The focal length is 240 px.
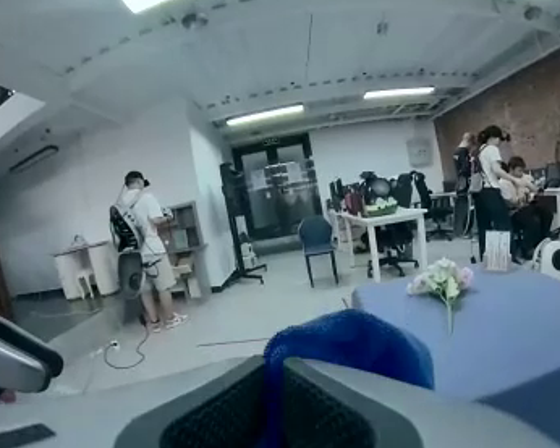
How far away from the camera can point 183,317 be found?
8.182 ft

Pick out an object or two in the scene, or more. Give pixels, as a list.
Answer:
- cloth [343, 342]

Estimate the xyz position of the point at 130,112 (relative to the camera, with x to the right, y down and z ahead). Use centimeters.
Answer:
(-225.9, -173.2, 324.9)

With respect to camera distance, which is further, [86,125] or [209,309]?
[86,125]

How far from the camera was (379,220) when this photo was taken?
2.100m

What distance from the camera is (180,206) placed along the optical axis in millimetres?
3193

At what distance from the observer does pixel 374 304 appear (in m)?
0.672

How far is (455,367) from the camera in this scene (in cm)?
33.5

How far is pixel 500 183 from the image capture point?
1877 mm

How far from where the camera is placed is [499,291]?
21.22 inches

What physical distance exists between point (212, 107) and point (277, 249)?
3.131 m

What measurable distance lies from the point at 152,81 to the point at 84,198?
2.173 m

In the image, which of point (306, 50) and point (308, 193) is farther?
point (308, 193)

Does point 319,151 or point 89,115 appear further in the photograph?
point 319,151

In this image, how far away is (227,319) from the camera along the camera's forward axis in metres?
2.330

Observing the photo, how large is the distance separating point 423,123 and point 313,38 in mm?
3615

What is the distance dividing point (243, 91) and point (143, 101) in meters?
1.511

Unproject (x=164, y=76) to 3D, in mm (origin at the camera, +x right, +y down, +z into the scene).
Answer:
(-1428, -1860, 2676)
